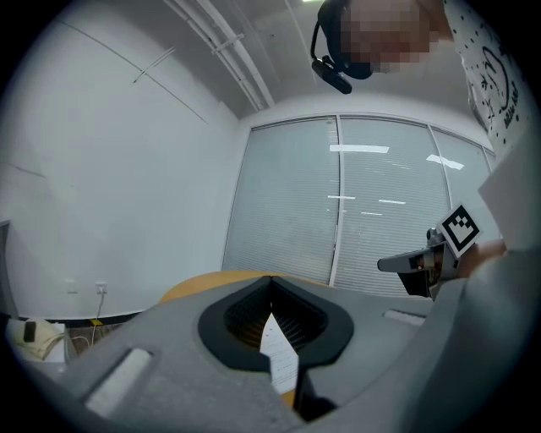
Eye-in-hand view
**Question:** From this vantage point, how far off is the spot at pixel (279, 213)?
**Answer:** 119.2 centimetres.

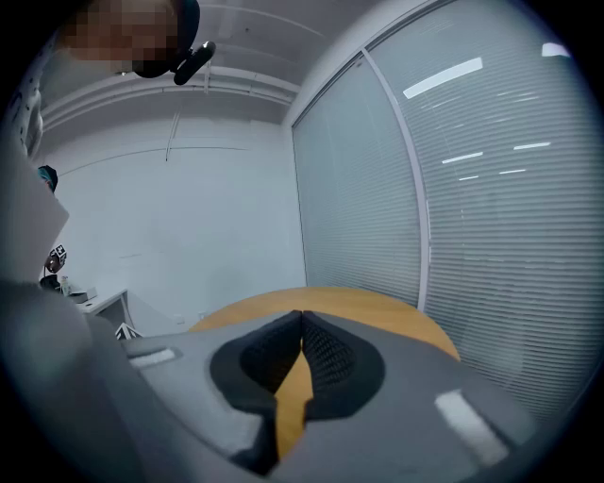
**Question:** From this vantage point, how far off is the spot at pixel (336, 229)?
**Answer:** 106.1 centimetres.

